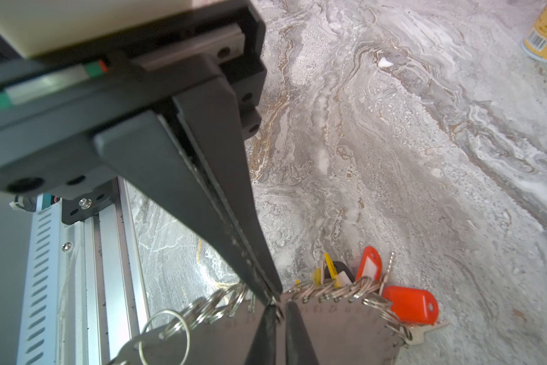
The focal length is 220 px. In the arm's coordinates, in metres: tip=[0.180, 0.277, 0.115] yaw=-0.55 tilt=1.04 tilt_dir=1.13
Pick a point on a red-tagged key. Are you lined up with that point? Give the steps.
Red-tagged key: pixel (415, 305)
Spot straight below the gripper: (300, 325)
Gap right in the picture ~ 0.083 m
Gap up in the picture ~ 0.010 m
Picture right, in the arm's axes = (cos(yaw), sin(yaw)) = (cos(-0.55), sin(-0.55)) = (0.853, -0.523)
Picture up, in the arm's axes = (-sin(yaw), cos(yaw)) = (0.523, 0.853)
Move = gap right * picture right + gap up * picture up = 0.083 * (0.853, -0.523) + 0.010 * (0.523, 0.853) = (0.076, -0.035) m
Goal = tip + move = (0.180, 0.277) + (0.076, -0.035) = (0.256, 0.242) m
Length of the move = sqrt(0.076**2 + (-0.035)**2) = 0.084 m
Lined up (within 0.02 m)? 0.084 >= 0.02, so no
